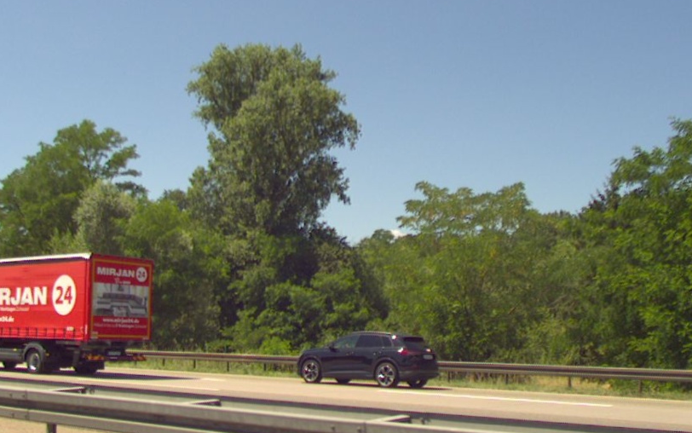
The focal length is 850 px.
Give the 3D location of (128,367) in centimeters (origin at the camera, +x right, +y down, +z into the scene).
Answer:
(-679, 453, 2560)

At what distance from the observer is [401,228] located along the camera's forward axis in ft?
117

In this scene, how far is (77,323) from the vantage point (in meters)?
25.2

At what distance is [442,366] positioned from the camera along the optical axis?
23244 mm

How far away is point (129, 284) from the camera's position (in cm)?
2398

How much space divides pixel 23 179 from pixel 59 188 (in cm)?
770

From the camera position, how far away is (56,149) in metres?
62.7

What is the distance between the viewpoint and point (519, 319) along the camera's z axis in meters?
32.7

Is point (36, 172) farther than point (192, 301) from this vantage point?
Yes

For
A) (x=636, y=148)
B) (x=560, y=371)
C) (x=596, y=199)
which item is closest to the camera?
(x=560, y=371)

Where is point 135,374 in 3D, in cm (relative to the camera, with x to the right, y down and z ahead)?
(-646, 470, 2533)

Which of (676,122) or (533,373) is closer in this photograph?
(533,373)

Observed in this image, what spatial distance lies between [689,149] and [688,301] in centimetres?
461

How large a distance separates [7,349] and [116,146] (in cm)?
4123

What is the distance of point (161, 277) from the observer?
2477cm

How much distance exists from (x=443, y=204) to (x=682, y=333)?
465 inches

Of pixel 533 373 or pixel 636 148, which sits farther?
pixel 636 148

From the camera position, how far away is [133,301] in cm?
2388

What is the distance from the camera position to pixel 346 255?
7948cm

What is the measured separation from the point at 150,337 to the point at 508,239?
1397cm

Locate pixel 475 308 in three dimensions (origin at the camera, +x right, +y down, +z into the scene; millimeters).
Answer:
(4929, 3476, 33098)

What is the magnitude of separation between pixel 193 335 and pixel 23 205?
164 feet

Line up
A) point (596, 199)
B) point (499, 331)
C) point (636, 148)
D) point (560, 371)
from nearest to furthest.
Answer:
point (560, 371), point (636, 148), point (499, 331), point (596, 199)
